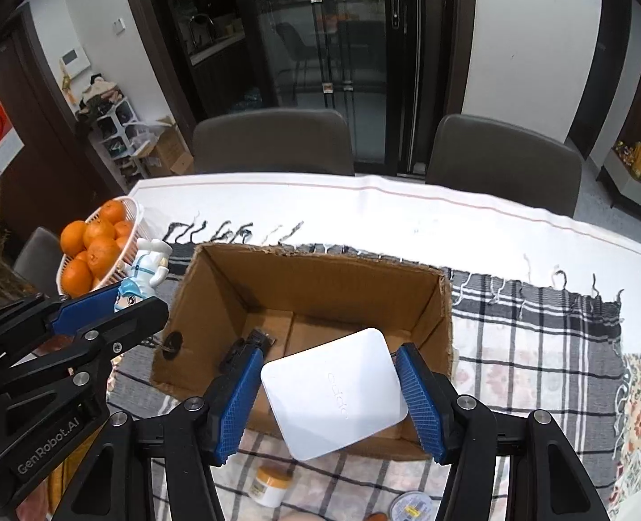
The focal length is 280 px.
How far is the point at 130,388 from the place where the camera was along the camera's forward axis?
12.80 inches

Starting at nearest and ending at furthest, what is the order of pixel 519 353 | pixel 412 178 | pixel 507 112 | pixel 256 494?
1. pixel 256 494
2. pixel 519 353
3. pixel 507 112
4. pixel 412 178

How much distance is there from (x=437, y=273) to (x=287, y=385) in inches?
6.27

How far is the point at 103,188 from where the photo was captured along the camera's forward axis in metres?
1.426

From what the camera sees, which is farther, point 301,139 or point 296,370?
point 301,139

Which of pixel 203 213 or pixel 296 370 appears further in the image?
pixel 203 213

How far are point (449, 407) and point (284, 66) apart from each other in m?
1.508

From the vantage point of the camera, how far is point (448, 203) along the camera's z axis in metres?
0.448

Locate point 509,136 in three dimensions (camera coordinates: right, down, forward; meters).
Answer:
(0.373, -0.256, 0.416)

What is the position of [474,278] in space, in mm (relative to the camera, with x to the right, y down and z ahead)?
(227, 24, 360)

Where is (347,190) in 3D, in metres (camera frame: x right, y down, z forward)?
(0.048, -0.128, 0.490)

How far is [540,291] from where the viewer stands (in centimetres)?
33.1

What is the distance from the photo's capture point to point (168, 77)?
112.6 centimetres

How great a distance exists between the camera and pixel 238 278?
0.301 meters

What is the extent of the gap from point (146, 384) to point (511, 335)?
0.539m

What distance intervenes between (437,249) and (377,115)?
118.5 centimetres

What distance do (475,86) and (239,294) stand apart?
4.041ft

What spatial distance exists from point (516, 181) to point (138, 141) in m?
1.837

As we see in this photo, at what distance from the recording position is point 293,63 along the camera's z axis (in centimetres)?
111.9

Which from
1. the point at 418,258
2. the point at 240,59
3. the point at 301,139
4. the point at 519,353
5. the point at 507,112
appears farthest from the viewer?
the point at 240,59

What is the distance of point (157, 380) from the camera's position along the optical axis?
0.190 m

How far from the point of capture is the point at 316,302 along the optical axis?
0.305 meters

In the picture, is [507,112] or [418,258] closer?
[418,258]
